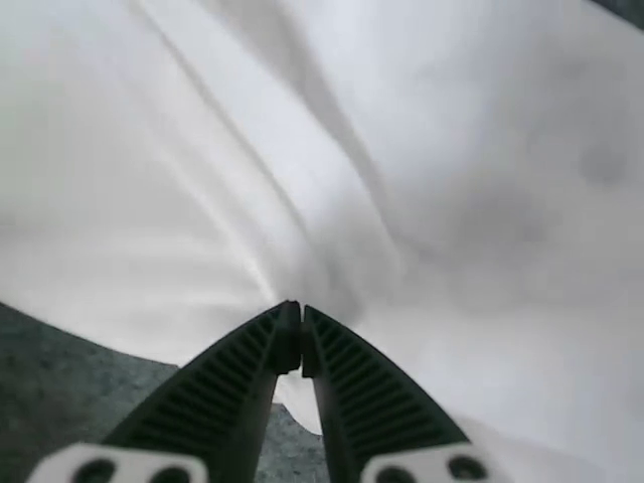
Of the two, the point at column 619, row 314 and the point at column 195, row 441, the one nearest the camera is the point at column 195, row 441.
The scene depth at the point at column 455, row 120 is 113 mm.
Between the point at column 347, row 110 and the point at column 155, row 349, the one that comes first in depth is the point at column 347, row 110.
The point at column 87, row 295 lies at a distance from the point at column 549, row 202 of about 129 mm.
The vector from the point at column 195, row 441 to the point at column 347, row 110 has a length of 80 mm.
